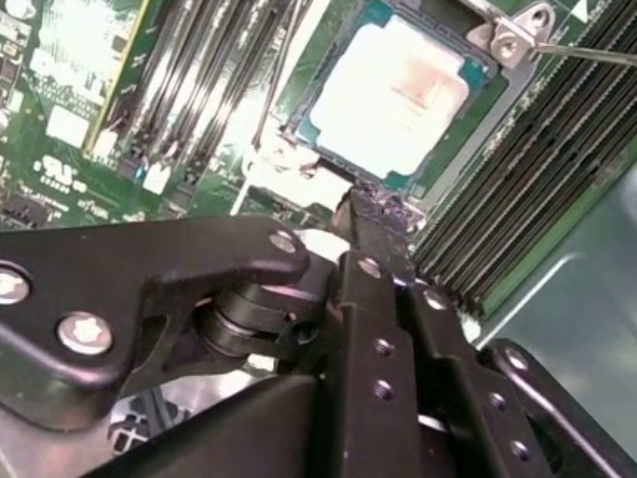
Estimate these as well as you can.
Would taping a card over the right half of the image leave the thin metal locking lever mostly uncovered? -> No.
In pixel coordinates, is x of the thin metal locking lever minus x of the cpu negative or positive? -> Positive.
